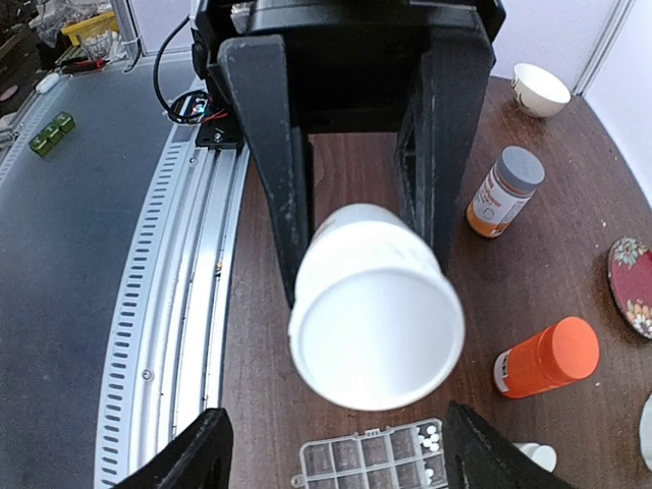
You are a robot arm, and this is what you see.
> Estimate depth: the spot at pixel 361,431.
Roughly 277 mm from the viewpoint.
> Estimate depth: the spot at pixel 509,172.
Roughly 303 mm from the viewpoint.
> Estimate depth: the spot at pixel 142,209.
Roughly 383 mm from the viewpoint.
